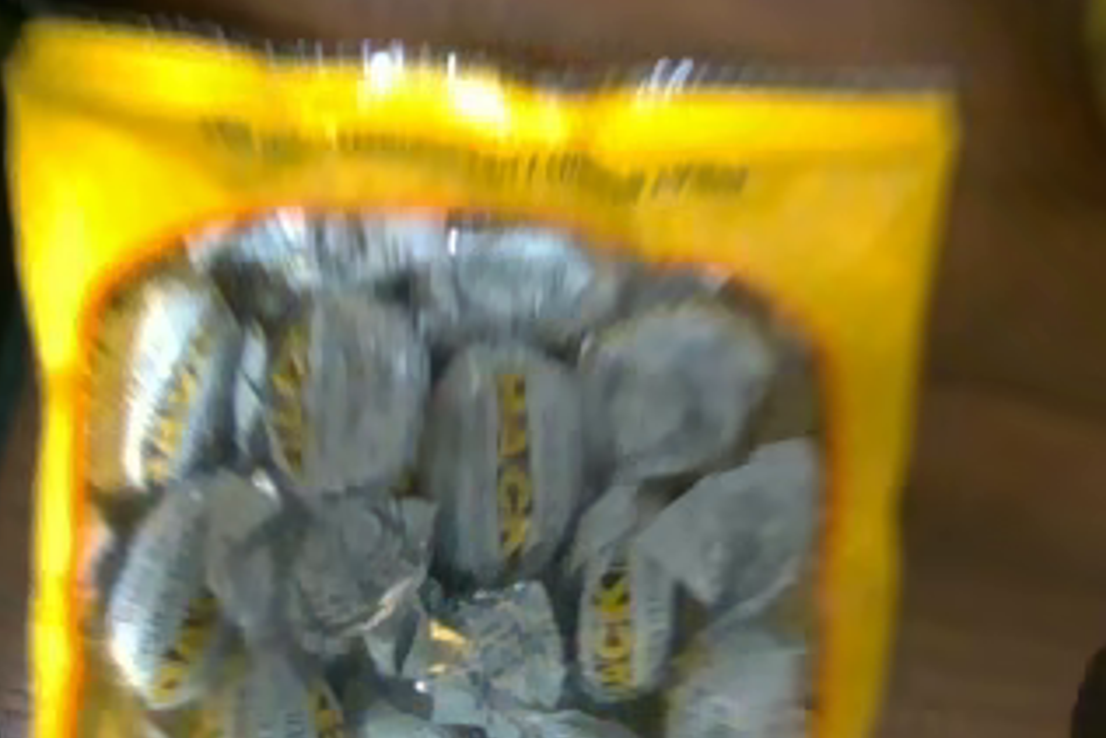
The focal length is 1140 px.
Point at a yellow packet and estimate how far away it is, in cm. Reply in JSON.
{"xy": [467, 316], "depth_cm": 11.3}
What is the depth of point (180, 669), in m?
0.111
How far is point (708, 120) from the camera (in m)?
0.127
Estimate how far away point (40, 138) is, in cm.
12.1
